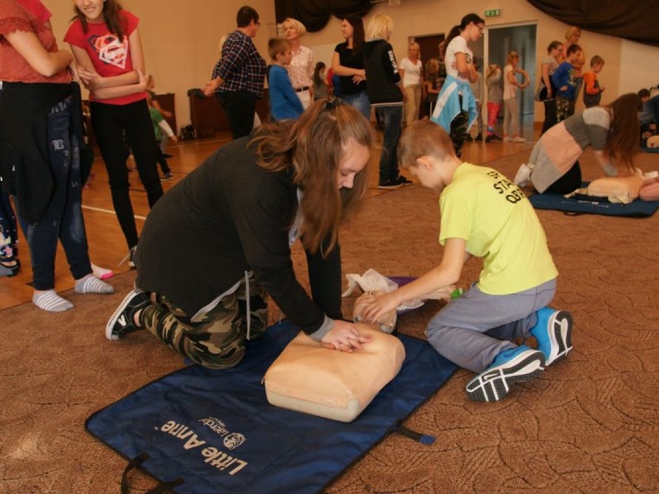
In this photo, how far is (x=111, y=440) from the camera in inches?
59.1

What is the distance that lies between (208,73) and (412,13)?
396 cm

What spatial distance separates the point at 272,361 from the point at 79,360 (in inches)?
27.5

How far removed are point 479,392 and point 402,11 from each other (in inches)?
386

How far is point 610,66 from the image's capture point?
8.45 m

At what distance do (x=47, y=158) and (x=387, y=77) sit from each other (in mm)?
2769

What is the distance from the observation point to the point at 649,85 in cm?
828

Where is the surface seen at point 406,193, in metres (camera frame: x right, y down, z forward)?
(0.62, -0.43, 4.43)

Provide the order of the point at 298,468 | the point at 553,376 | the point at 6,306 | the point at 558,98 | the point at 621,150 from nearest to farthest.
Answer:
the point at 298,468
the point at 553,376
the point at 6,306
the point at 621,150
the point at 558,98

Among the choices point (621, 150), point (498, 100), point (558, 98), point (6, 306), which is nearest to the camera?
point (6, 306)

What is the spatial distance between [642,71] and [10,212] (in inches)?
343

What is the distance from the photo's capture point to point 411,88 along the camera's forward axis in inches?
312

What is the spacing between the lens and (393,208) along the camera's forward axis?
3953mm

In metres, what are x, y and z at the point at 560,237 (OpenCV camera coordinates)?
(1.28, -0.05, 3.06)

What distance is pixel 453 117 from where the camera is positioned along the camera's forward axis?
14.3 ft

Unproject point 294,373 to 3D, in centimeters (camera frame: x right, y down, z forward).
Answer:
(-10, 35, 153)

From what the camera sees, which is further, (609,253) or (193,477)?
(609,253)

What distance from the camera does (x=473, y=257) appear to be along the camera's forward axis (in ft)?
9.27

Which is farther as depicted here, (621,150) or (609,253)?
(621,150)

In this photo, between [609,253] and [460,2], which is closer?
[609,253]

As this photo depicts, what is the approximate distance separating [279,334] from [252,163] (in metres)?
0.85

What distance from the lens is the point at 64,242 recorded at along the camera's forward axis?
2526 millimetres

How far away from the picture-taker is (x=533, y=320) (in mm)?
1740
